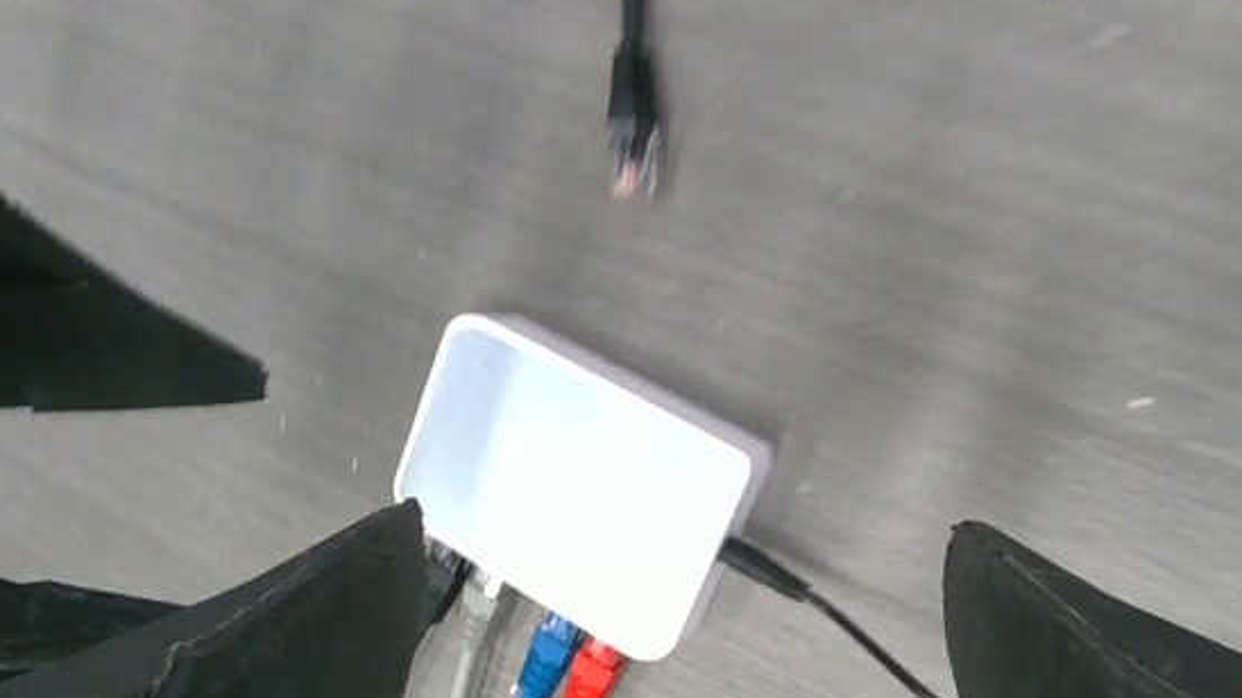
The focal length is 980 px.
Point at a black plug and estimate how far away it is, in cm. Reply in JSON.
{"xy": [635, 82], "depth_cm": 27.1}
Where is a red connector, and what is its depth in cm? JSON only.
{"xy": [597, 669], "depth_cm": 29.6}
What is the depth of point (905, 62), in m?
0.257
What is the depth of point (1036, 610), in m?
0.106
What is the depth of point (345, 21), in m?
0.322
